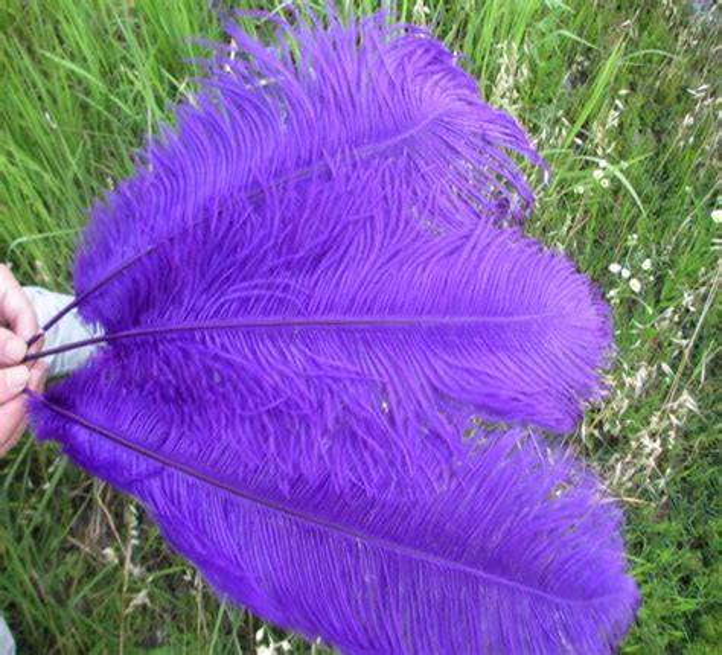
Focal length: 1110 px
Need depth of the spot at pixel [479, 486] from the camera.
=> Around 0.573 m.
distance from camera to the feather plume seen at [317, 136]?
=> Maybe 0.601 m.
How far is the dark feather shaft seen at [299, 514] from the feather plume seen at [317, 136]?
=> About 0.202 m.
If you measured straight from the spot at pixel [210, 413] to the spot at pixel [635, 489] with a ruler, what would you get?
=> Approximately 0.340 m.
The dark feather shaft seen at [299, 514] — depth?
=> Roughly 0.578 m.
